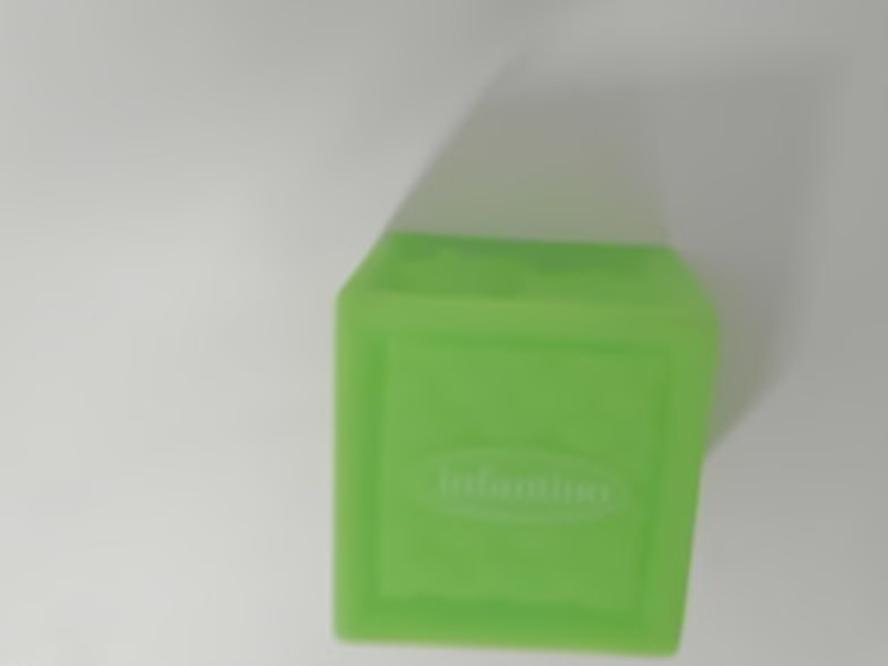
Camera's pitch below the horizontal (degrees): 76 deg
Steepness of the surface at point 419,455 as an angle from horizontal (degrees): 2 deg
